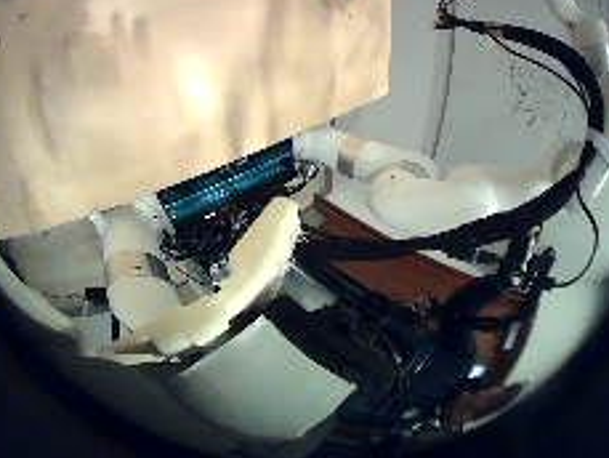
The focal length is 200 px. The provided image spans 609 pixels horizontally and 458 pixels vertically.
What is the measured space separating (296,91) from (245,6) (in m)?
0.190

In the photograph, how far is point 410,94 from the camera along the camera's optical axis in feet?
2.867

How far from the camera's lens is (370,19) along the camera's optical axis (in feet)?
1.025

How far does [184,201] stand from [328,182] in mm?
1665

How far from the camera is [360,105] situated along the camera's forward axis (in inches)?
19.73

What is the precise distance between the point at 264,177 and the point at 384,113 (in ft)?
3.327

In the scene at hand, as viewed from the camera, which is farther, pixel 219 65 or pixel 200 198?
pixel 200 198

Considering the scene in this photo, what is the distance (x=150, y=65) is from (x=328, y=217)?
181.9cm

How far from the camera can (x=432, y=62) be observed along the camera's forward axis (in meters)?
0.664

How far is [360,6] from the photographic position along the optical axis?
0.862 feet

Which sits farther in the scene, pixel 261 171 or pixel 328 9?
pixel 261 171

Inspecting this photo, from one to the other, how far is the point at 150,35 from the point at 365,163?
0.421 m

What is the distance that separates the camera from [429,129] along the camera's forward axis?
96.5 centimetres

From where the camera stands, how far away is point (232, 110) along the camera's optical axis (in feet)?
0.890

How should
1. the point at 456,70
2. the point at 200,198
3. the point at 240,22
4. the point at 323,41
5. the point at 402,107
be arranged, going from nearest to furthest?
1. the point at 240,22
2. the point at 323,41
3. the point at 200,198
4. the point at 456,70
5. the point at 402,107

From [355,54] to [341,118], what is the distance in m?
1.053

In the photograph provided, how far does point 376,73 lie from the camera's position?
1.537 ft

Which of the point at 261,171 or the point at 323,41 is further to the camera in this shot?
the point at 261,171

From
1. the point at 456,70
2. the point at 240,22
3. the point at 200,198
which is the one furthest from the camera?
the point at 456,70

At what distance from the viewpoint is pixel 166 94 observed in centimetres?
19.4

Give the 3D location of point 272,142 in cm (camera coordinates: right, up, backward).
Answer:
(-6.4, 16.0, -36.9)

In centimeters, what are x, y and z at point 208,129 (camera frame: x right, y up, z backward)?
(-15.0, 13.5, -26.9)

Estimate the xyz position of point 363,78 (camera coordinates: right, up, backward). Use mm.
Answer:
(172, 392, -437)
